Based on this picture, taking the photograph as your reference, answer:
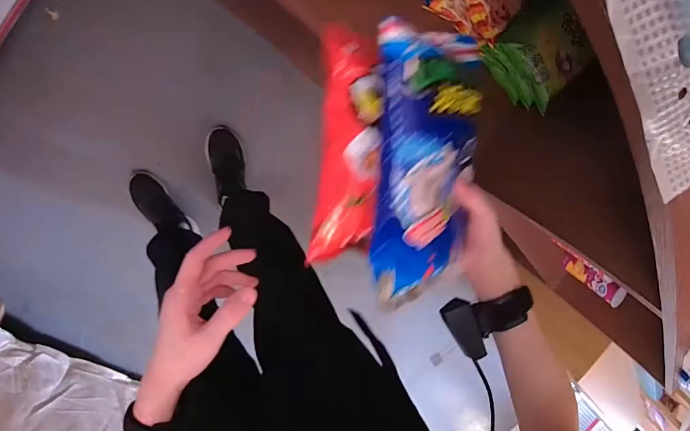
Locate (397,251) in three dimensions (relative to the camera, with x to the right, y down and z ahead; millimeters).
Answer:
(40, 27, 317)

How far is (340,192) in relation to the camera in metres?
0.344

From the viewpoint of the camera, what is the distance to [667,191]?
0.197 meters

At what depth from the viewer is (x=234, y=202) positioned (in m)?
1.005

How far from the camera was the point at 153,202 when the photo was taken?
40.31 inches

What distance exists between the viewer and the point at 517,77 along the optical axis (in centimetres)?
61.3

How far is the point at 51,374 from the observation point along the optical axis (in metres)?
0.899

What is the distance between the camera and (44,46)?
77.5 cm

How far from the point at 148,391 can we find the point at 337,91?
311 mm

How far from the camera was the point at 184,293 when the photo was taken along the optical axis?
347 mm

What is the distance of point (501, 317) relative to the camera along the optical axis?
41.3cm

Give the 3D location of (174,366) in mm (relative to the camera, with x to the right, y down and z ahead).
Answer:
(-144, 129, 319)

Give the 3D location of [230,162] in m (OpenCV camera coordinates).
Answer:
(-0.294, -0.138, 1.053)

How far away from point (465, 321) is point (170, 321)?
0.981ft
